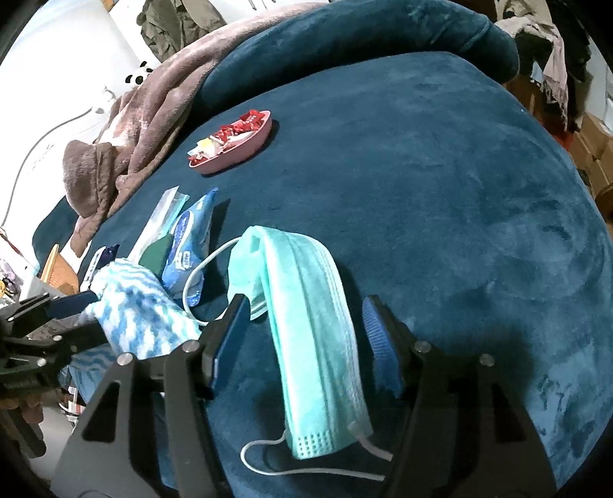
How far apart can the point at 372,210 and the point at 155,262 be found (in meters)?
0.202

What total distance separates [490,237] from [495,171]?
6.8 cm

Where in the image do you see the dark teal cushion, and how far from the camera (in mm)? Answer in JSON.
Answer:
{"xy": [441, 199], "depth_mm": 148}

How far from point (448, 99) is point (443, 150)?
0.131 m

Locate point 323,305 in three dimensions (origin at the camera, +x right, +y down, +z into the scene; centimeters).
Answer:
(0.9, 2.5, 9.8)

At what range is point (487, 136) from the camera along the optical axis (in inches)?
6.24

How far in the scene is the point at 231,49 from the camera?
0.480 meters

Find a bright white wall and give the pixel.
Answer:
(58, 77)

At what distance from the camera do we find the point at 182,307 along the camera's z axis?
0.580 ft

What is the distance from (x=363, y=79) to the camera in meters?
0.346

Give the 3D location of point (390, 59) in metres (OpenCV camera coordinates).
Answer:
(0.194, -0.419, 0.380)

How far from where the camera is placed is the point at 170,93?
1.577 feet

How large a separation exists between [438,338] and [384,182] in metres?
0.126

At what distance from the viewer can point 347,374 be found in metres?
0.086

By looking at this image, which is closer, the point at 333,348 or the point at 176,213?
the point at 333,348

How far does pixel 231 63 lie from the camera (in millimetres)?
461

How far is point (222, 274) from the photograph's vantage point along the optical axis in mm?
191

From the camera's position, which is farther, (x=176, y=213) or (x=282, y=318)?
(x=176, y=213)

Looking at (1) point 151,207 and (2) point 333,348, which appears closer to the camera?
(2) point 333,348
